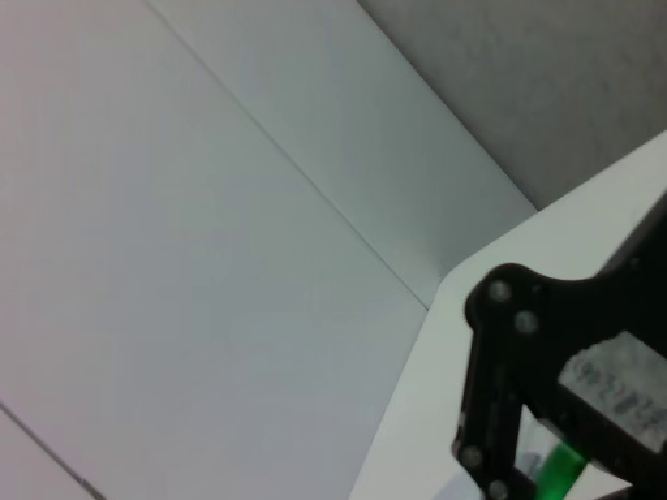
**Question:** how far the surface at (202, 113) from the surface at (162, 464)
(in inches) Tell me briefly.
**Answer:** ~11.9 inches

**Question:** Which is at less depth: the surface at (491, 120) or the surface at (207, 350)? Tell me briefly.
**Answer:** The surface at (207, 350) is closest.

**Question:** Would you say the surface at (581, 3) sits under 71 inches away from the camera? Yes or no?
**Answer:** yes

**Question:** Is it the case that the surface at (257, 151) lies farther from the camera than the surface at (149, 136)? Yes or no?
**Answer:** yes

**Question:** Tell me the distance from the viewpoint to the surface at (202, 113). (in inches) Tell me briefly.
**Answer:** Roughly 26.2 inches.

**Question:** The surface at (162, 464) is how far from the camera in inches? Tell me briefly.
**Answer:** It's 19.3 inches away.

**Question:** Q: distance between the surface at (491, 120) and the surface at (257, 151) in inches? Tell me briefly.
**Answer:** That's roughly 17.4 inches.

